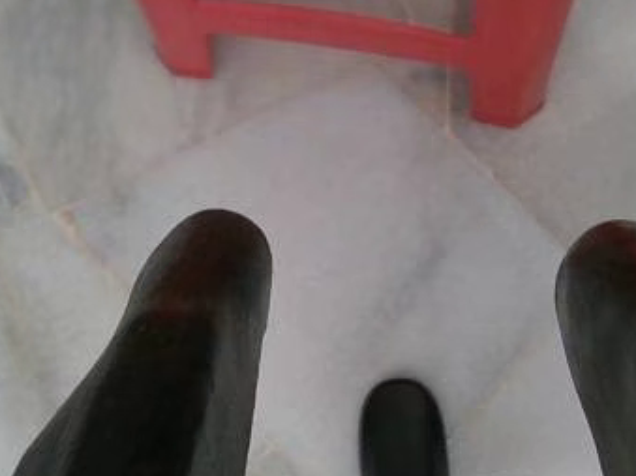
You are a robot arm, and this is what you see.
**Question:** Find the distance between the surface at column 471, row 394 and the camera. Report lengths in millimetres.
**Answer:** 630 millimetres

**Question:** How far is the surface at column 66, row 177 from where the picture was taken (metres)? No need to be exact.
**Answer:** 0.68 metres

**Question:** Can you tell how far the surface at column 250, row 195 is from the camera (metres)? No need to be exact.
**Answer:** 0.66 metres

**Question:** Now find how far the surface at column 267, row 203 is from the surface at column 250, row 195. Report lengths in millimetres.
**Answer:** 16 millimetres

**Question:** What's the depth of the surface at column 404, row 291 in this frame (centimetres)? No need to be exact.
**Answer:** 64 centimetres

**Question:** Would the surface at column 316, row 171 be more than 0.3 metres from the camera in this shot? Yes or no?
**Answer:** yes

